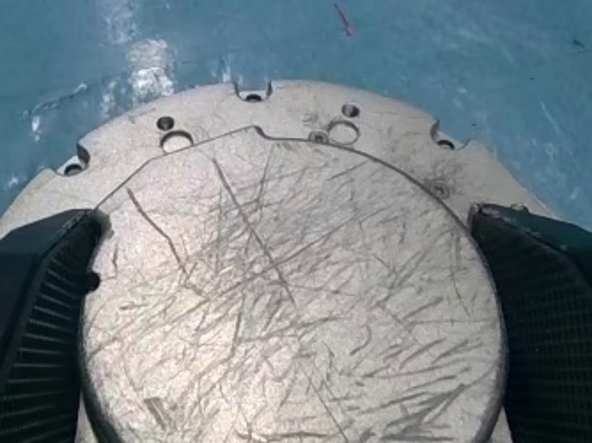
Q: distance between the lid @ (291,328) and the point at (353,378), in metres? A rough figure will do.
0.01 m

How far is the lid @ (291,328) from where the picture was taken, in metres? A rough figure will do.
0.09 m

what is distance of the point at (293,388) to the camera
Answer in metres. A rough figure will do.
0.09 m

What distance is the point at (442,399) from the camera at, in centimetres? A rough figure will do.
9 cm

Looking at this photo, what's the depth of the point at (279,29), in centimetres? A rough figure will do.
19 cm

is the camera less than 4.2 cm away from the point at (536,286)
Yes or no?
no

